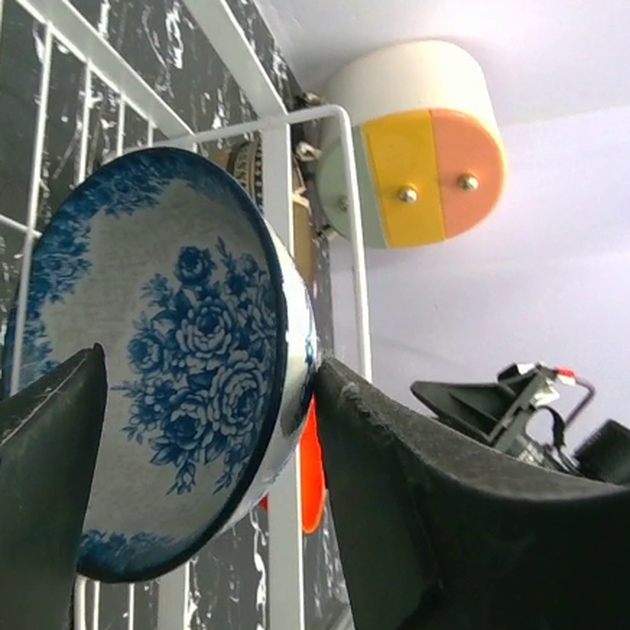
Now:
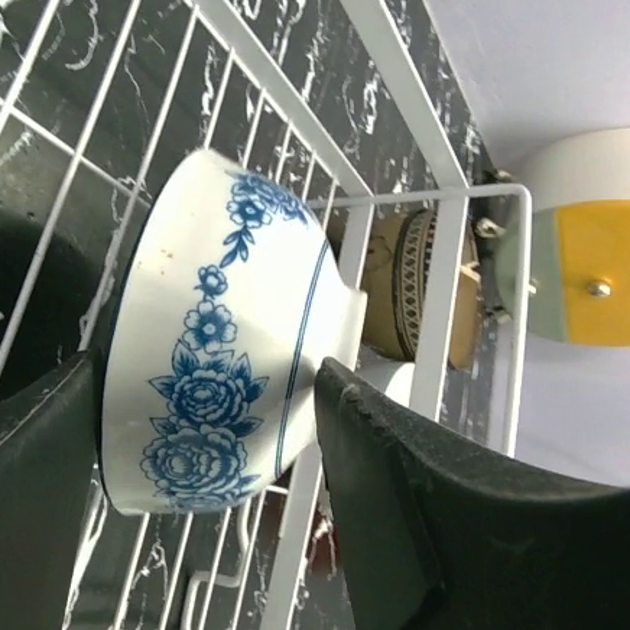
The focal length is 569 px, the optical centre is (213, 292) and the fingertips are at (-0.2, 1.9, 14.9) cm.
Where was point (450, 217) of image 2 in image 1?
[274, 147]
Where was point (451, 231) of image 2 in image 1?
[278, 162]
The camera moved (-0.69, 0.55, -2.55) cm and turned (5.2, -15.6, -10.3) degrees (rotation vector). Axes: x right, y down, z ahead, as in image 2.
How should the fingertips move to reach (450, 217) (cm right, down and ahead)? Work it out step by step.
In image 1: (274, 147)
Lens distortion: small
Corrected for the turn = (274, 147) rotated by (-5.2, 15.6, 10.3) degrees = (459, 221)
Shift in x = 459 - 450 = 9 px, too small to triangulate
Depth by eye: about 28.8 cm
Right of the camera = (x - centre x) * depth / focal length = (450 - 213) * 28.8 / 569 = 12.0 cm
Down from the camera = (y - centre y) * depth / focal length = (217 - 292) * 28.8 / 569 = -3.8 cm
From the fingertips = (right, down, depth) - fingertips = (12.0, -3.8, 28.8) - (-0.2, 1.9, 14.9) = (12.2, -5.7, 13.9) cm
Between the fingers? no
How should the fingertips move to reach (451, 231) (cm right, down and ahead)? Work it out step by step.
In image 1: (278, 162)
Lens distortion: small, but there's too little parallax to triangulate reliably
Depth by eye: about 28.4 cm
Right of the camera = (x - centre x) * depth / focal length = (451 - 213) * 28.4 / 569 = 11.9 cm
Down from the camera = (y - centre y) * depth / focal length = (231 - 292) * 28.4 / 569 = -3.0 cm
From the fingertips = (right, down, depth) - fingertips = (11.9, -3.0, 28.4) - (-0.2, 1.9, 14.9) = (12.1, -4.9, 13.5) cm
Between the fingers? no
